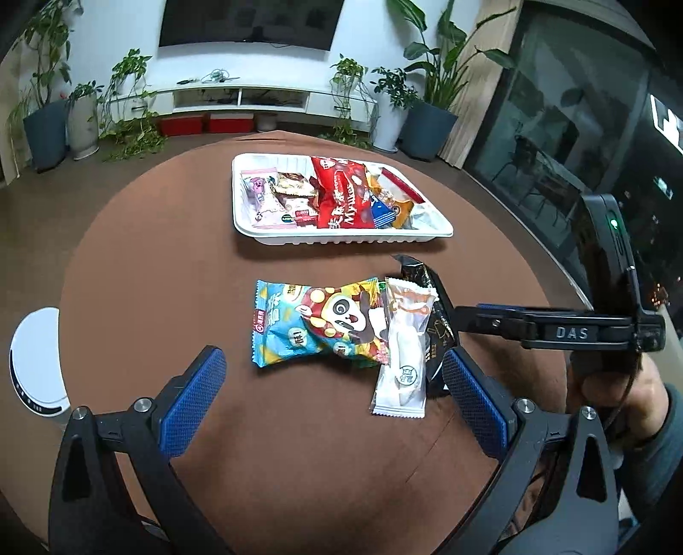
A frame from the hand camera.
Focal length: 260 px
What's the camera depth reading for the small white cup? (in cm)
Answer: Not in this picture
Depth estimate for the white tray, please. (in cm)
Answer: 28.1 centimeters
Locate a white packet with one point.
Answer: 406,354
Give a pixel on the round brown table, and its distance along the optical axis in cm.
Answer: 171,265, 23.6 centimeters
